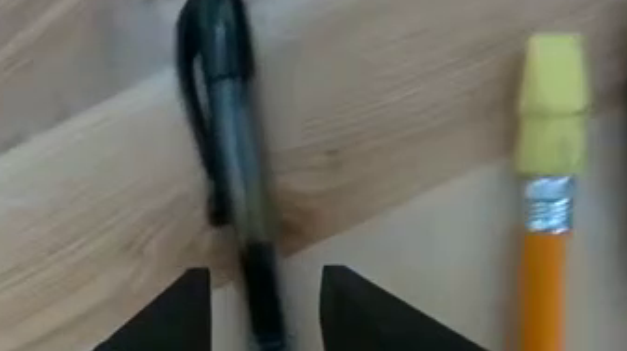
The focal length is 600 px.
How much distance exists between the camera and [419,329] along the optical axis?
0.08 meters

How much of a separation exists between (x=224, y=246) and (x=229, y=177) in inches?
0.58

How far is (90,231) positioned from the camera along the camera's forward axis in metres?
0.11

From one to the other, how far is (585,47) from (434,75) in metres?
0.03

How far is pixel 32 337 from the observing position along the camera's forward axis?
11.4 centimetres

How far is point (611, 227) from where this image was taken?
0.12m

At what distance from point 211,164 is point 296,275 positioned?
27 millimetres

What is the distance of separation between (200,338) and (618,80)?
8.9 centimetres

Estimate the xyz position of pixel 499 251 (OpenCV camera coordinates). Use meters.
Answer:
(0.034, 0.014, 0.118)

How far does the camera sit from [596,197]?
0.12 metres

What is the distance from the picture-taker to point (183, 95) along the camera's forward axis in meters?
0.11

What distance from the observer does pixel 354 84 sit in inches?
4.59

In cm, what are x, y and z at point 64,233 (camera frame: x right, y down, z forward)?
(-5.0, 1.1, 11.4)

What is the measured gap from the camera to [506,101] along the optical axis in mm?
118

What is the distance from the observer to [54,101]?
0.372 ft

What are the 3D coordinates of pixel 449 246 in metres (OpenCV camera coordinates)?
(0.025, 0.013, 0.118)

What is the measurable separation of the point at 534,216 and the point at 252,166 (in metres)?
0.05

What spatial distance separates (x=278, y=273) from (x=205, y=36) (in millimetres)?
46
